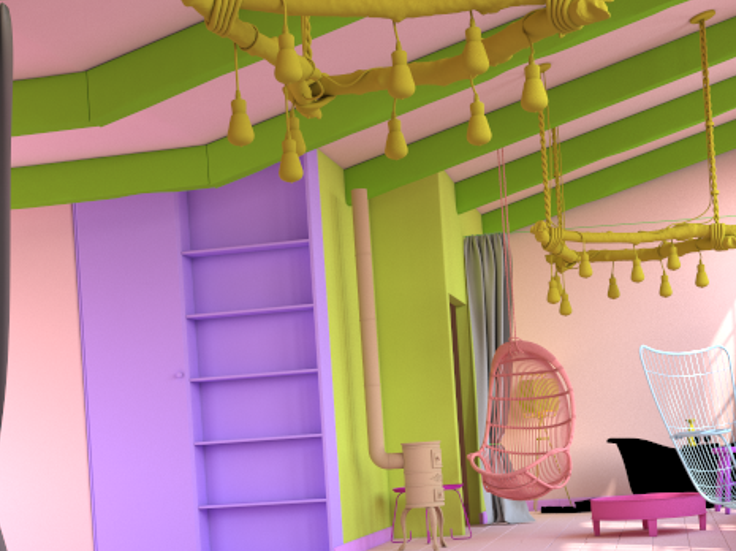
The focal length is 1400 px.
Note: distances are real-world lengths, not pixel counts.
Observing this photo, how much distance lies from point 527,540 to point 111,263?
3.84 metres

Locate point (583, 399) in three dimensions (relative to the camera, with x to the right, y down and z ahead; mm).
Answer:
(2316, 1339, 15085)

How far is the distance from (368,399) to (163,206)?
2.13 meters

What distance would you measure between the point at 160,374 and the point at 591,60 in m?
4.01

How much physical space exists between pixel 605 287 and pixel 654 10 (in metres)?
6.33

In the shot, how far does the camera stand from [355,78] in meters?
6.33

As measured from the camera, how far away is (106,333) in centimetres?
1046

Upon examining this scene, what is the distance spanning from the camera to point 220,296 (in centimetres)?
1057

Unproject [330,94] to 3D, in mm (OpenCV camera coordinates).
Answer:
(-173, -811, 6443)

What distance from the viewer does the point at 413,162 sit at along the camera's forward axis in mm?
11389

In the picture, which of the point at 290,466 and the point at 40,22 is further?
the point at 290,466

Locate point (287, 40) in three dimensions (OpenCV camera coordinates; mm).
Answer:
(-288, -830, 5097)

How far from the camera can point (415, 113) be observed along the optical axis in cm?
1062

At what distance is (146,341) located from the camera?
10.4 metres

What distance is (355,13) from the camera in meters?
5.21

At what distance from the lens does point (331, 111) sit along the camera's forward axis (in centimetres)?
946

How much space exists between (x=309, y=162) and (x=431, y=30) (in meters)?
1.78

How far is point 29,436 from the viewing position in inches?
414

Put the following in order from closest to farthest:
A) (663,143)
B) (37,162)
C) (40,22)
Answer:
(40,22) < (37,162) < (663,143)

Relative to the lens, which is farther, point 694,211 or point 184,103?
point 694,211

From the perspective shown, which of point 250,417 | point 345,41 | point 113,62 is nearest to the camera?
point 113,62

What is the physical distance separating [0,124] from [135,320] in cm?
461
